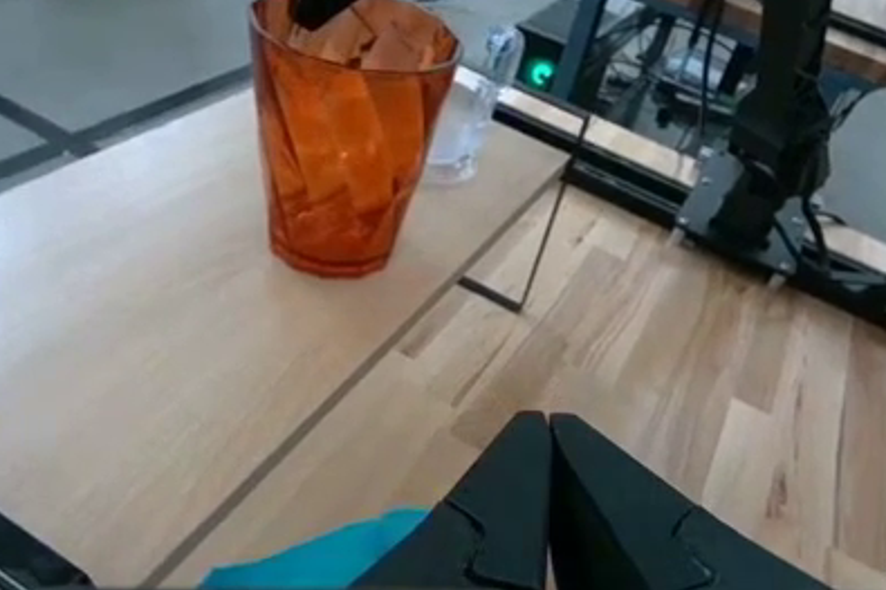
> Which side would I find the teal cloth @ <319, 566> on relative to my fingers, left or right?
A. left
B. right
A.
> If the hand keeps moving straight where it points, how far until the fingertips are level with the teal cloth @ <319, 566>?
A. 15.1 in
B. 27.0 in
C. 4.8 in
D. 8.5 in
D.
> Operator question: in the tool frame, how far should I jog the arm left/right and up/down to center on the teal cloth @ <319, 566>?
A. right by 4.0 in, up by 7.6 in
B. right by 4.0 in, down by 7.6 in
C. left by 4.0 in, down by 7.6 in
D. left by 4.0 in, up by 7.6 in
C.
